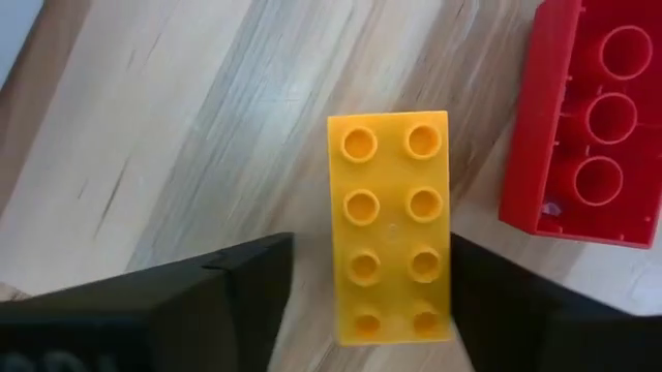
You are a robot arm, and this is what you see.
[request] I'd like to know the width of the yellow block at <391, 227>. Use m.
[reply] Around 0.030 m
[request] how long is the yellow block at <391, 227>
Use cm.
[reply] Around 6.1 cm
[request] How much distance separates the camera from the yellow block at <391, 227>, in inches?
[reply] Around 3.4 in
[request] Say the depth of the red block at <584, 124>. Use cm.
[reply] Around 8.4 cm
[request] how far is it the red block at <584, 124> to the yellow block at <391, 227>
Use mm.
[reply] Around 55 mm
